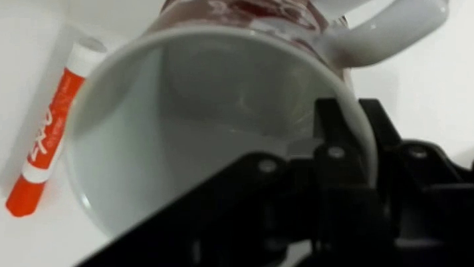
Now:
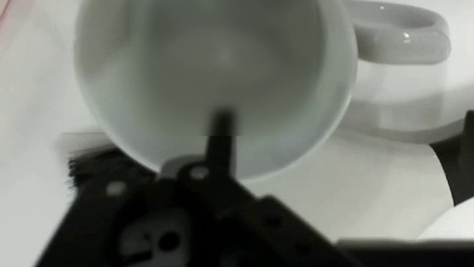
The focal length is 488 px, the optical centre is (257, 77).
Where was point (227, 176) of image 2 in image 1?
on the gripper
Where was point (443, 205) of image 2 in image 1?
hidden
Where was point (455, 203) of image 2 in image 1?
hidden
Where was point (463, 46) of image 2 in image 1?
[447, 124]
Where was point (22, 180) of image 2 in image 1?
out of view
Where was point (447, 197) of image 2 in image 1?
hidden
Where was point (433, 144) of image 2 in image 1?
hidden
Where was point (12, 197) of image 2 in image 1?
out of view
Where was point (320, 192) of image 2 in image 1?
hidden
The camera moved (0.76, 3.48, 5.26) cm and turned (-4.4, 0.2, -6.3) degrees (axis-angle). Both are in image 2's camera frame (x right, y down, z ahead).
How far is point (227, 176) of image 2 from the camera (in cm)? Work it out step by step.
Match in image 1: it moves with the camera, so can't triangulate
Estimated depth ≈ 11.9 cm
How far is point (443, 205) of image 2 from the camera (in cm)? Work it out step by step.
Match in image 1: hidden, so can't triangulate
Estimated depth ≈ 25.3 cm
